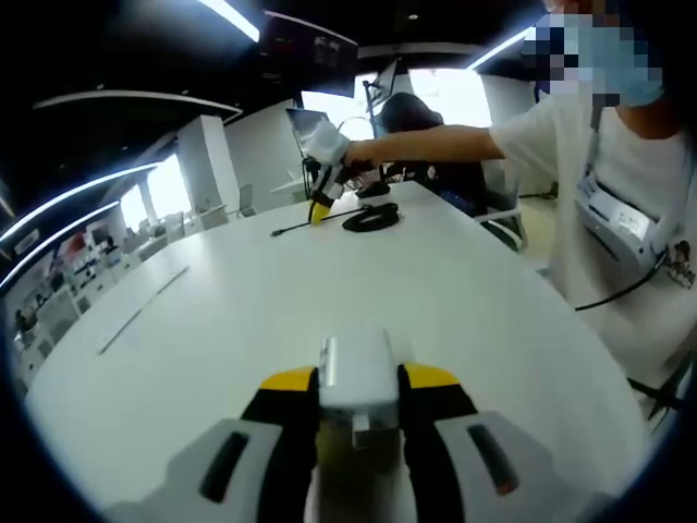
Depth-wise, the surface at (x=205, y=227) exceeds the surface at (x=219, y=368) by 288.9 cm.
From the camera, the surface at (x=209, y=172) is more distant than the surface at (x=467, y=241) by 309.9 cm.
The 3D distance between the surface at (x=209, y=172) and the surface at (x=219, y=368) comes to 439.5 cm.
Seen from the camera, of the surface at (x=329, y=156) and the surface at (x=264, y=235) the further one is the surface at (x=264, y=235).
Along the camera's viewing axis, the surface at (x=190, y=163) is 328.5 cm out.
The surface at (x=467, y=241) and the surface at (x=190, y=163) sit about 481.8 cm from each other.
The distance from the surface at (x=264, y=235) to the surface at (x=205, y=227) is 334.7 cm.
